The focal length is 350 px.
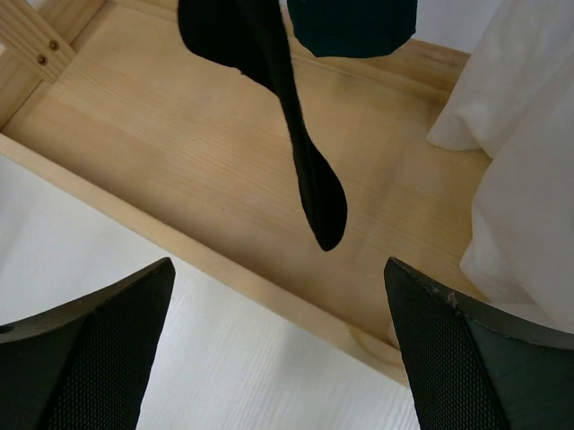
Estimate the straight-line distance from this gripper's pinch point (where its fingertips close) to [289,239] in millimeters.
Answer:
140

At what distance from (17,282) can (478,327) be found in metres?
0.39

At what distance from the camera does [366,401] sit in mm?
244

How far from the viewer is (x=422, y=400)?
4.44 inches

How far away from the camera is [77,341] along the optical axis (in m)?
0.08

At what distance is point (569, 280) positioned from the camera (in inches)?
6.06

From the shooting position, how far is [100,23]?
416mm

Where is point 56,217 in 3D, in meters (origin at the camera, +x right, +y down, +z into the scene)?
(-0.227, -0.001, 0.343)

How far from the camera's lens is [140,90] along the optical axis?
0.37 m

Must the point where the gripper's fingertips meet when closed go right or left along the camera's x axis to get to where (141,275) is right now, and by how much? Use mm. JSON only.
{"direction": "left", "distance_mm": 47}

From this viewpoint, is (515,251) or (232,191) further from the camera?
(232,191)

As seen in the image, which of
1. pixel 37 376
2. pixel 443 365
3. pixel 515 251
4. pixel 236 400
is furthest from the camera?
pixel 236 400

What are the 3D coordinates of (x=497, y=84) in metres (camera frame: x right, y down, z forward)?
(0.125, -0.079, 0.207)

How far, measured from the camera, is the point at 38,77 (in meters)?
0.40

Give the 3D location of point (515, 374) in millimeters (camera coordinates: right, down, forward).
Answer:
(44, 30, 67)

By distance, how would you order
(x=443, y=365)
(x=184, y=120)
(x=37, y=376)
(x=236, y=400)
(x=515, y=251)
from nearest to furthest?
(x=37, y=376) < (x=443, y=365) < (x=515, y=251) < (x=236, y=400) < (x=184, y=120)

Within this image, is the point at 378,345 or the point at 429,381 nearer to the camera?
the point at 429,381

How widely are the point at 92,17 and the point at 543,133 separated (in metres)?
0.48

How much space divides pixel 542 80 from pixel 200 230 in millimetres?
255

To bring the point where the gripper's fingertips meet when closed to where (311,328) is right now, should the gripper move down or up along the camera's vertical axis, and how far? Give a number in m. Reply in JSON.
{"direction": "down", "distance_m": 0.049}

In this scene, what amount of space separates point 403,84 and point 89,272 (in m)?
0.33

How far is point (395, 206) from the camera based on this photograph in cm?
28.2

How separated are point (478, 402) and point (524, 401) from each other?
0.057 ft

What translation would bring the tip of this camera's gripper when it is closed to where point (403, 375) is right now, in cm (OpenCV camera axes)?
(7.1, 7.2, 5.3)

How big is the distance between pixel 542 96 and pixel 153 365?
0.31 metres

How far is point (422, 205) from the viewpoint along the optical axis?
27.8 cm

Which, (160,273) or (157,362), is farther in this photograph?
(157,362)
